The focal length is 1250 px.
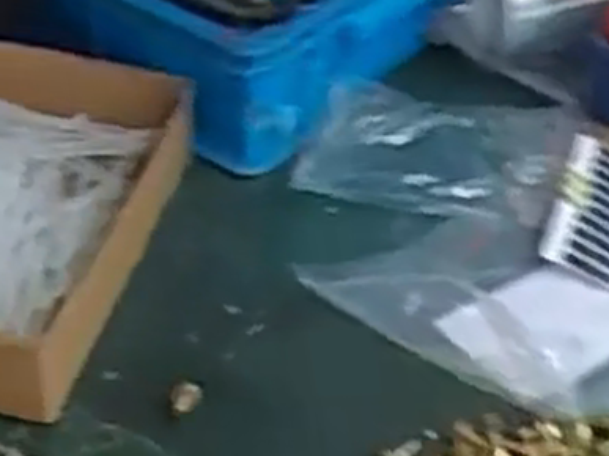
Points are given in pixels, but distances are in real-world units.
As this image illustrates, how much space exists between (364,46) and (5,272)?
238 mm

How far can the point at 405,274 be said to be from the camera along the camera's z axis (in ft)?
1.89

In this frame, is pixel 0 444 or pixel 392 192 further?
pixel 392 192

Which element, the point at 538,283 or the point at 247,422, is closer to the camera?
the point at 247,422

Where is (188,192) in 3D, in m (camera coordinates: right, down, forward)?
(-0.063, -0.019, 0.671)

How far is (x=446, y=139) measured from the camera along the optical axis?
27.99 inches

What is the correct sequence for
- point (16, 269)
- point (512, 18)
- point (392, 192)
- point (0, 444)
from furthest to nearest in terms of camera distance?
point (512, 18) > point (392, 192) > point (16, 269) > point (0, 444)

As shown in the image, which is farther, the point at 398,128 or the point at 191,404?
the point at 398,128

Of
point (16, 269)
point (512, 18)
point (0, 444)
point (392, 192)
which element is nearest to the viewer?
point (0, 444)

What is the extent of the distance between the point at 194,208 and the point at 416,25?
18.1 centimetres

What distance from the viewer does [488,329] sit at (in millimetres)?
569

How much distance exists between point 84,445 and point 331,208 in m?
0.20

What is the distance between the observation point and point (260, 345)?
0.58 metres

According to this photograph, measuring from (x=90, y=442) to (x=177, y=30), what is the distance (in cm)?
23.1

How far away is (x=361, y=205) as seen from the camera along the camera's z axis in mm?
661

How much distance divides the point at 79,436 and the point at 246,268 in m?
0.13

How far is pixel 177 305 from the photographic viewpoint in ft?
1.97

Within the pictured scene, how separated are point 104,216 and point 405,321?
160mm

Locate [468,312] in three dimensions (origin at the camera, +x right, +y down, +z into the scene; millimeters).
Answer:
(74, 38, 574)

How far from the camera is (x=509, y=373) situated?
552mm

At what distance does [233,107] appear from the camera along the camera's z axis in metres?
0.68

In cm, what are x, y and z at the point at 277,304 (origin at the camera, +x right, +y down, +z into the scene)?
(-1.3, 3.6, 59.7)

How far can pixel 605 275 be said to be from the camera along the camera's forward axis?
0.62 meters
